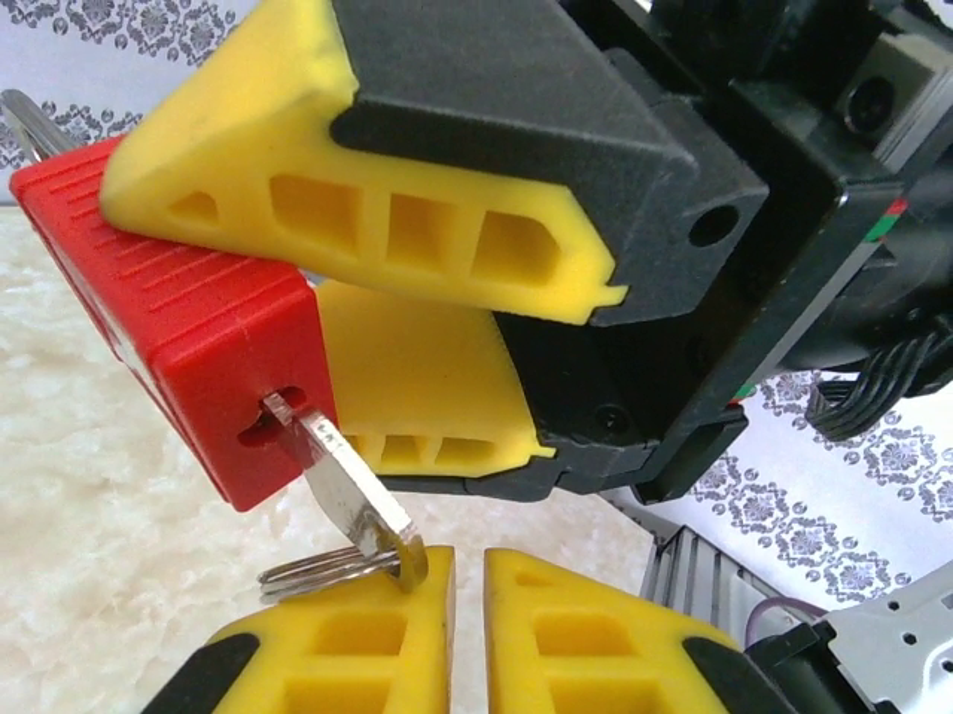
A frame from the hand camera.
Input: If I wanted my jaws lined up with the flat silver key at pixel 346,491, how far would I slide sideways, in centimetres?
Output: left by 1.5 cm
